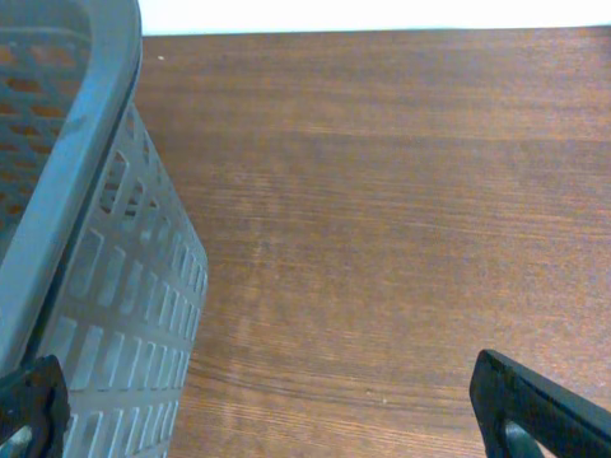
> Of the two, the point at (51,400) and the point at (134,215), which one is farther back?
the point at (134,215)
> Which is more close to camera, the point at (405,258) or the point at (163,190)?
the point at (163,190)
> From the point at (405,258), how far is the point at (51,400)? A rough figure will do.
0.34 meters
> Pick the nearer of the point at (575,311) and the point at (336,31).
the point at (575,311)
> how far the point at (134,215) from the point at (575,311)
A rough figure will do.
0.36 meters
> How far is the point at (336,31) located from the point at (0,57)? A rough figure will do.
0.39 meters
> Where along the depth axis is the point at (0,57), counting from the camera? A rough figure will do.
0.22 meters
